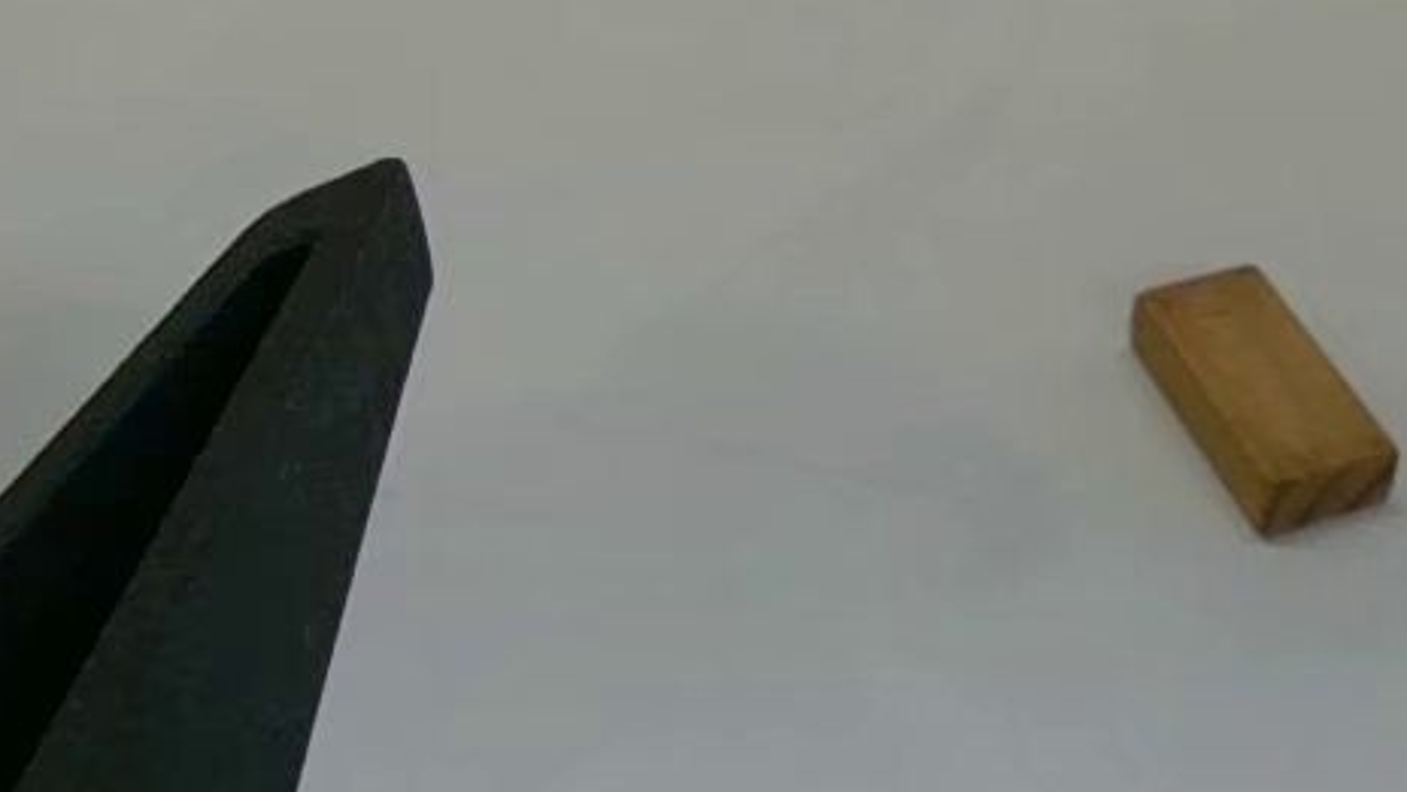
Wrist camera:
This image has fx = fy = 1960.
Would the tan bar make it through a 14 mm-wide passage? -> No.
